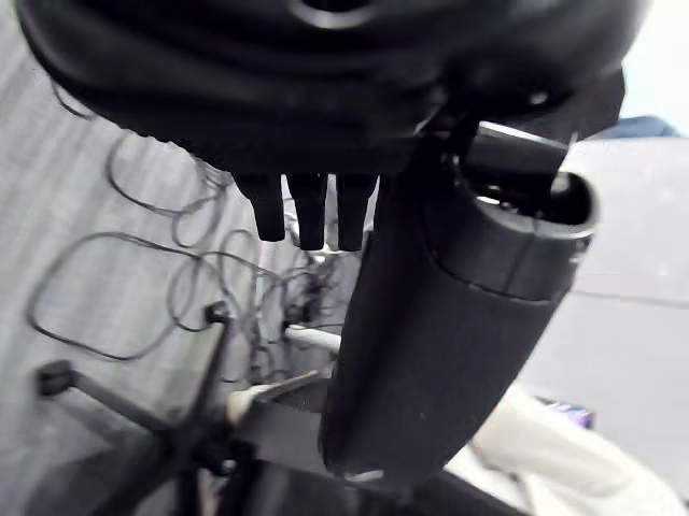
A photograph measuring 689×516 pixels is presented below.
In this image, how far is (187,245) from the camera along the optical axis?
28.93 inches

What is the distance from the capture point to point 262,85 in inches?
1.83

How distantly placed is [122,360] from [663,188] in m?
1.628

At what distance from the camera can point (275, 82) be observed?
46mm

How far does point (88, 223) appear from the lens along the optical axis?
0.572 metres

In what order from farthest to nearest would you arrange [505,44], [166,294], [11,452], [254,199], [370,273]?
[166,294], [11,452], [254,199], [370,273], [505,44]

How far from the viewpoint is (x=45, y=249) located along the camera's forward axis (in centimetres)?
52.4

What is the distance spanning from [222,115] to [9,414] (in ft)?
2.446

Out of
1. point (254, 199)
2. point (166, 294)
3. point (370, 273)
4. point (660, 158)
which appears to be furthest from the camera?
point (660, 158)

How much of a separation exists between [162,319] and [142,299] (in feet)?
0.210

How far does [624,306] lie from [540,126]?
1237 mm

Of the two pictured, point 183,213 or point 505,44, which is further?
point 183,213

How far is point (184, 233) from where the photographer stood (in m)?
0.726

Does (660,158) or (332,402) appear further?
(660,158)

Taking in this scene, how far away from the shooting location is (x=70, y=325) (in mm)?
565

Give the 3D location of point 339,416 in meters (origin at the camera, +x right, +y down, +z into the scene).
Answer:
(-0.005, 0.036, 0.080)

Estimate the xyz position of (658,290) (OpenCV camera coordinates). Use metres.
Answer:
(0.899, 0.061, 0.976)

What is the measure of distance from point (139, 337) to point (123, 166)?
1.105 ft

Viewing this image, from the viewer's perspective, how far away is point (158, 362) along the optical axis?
0.710m

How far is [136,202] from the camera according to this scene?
25.01 inches

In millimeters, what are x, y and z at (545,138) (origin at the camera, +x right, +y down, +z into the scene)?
(30, -21, 52)

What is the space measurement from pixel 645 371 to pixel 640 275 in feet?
0.973

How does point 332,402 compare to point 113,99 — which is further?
point 332,402
